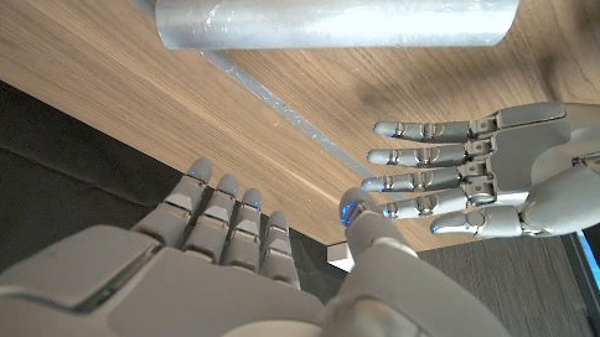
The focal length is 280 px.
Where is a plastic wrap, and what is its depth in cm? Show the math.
Location: (439, 13)
Opposite edges: (155, 11), (515, 11)
Size in the image = 515 - 155 = 360 px
Physical size ≈ 30.0 cm
Distance = focal length * physical size / size in the image = 280 * 30.0 / 360 = 23.3 cm
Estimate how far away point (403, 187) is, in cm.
29.1
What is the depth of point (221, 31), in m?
0.25
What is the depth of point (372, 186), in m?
0.30
